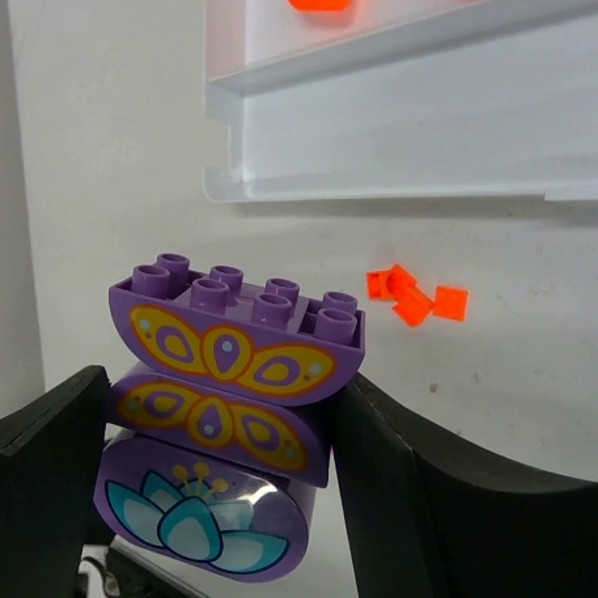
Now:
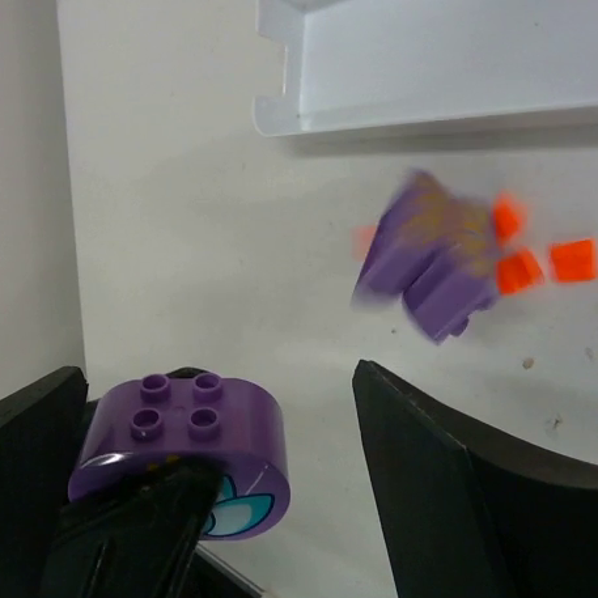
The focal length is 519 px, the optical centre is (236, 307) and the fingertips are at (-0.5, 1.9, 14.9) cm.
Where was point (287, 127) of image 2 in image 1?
[232, 194]
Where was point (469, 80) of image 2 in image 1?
[374, 162]
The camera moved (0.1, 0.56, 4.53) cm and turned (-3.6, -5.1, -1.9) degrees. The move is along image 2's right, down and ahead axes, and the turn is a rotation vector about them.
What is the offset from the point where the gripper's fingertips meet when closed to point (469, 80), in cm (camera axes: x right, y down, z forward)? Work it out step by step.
Same point in image 1: (374, 162)
Lens distortion: small
Without the rotation = (374, 162) rotated by (3.6, 5.1, 1.9) degrees = (434, 127)
Shift in y = 127 - 80 = 47 px
Pixels from centre = 127 - 307 = -180 px
Depth = (focal length * move down - pixels from centre * move ahead) / shift = (519 * 0.56 - (-180) * 4.53) / 47 = (290.64 - (-815.4)) / 47 = 1106.04 / 47 = 23.5 cm
Right of the camera ≈ 10.7 cm
Down from the camera ≈ -10.5 cm
Offset = (right, down, depth) - fingertips = (10.7, -10.5, 23.5) - (-0.5, 1.9, 14.9) = (11.2, -12.4, 8.6) cm
Between the fingers? no
